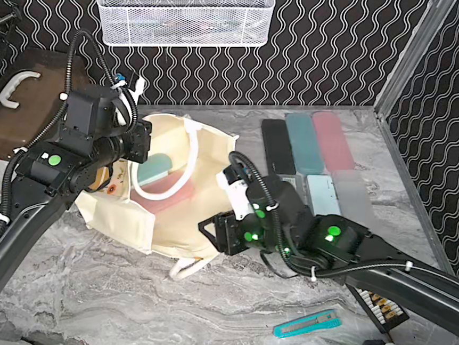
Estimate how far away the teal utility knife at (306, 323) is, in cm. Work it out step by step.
Edge pixels: (272, 330), (341, 316)
Actual size ≈ 14.7 cm
Apparent size = √((341 − 272)² + (330 − 316)²) = 70 px
Focal length ≈ 400 px
Distance = focal length × actual size / apparent size = 400 × 14.7 / 70 = 84.0 cm
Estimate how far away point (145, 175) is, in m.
0.968
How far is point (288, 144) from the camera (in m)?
1.124
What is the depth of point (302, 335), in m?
0.822
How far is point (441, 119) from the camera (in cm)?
98.7
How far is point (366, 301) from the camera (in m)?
0.849
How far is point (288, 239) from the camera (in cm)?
55.5
